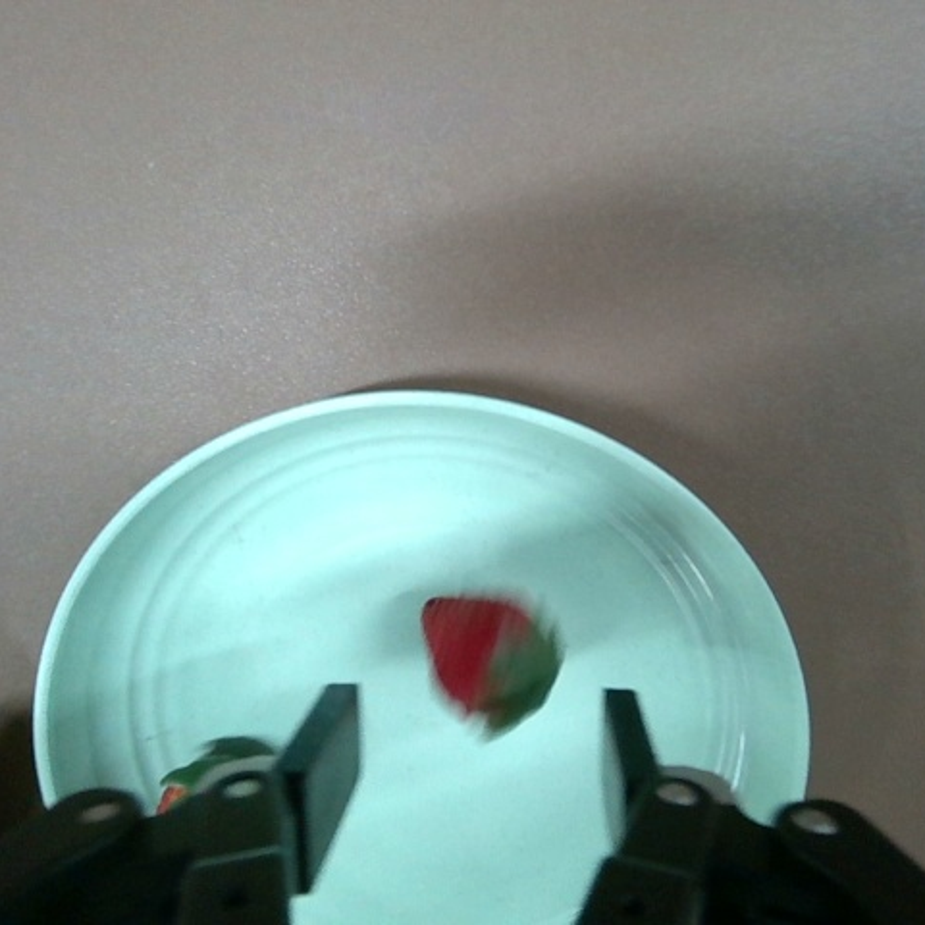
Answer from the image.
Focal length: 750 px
Relative to where the gripper currently aims, the strawberry lies 1 mm right and 17 mm up.
The approach-axis offset between the TCP and the strawberry is 12 mm.
The fingertips would come level with the plate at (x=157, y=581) after a forward move of 31 mm.
Relative to the gripper, the plate is on the left.
For the jaws to point directly at the plate, the camera frame direction is up.
